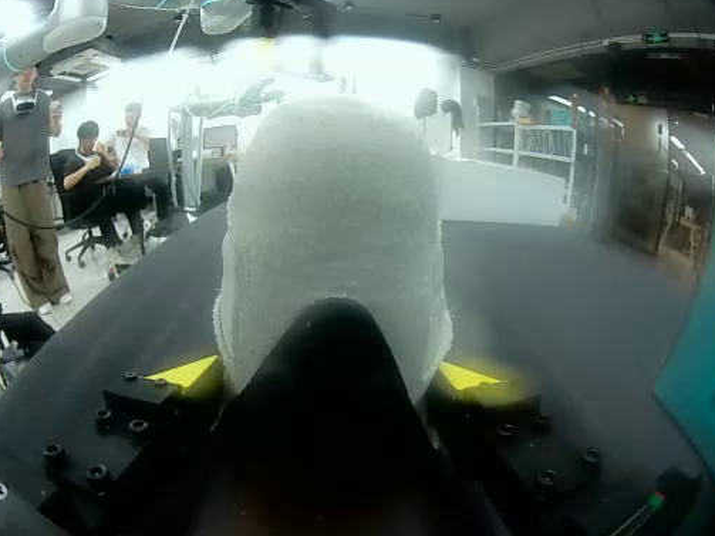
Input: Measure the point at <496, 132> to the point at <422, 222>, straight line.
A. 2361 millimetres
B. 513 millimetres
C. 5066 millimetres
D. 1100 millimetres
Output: C
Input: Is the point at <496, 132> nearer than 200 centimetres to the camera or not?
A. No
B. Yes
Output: A
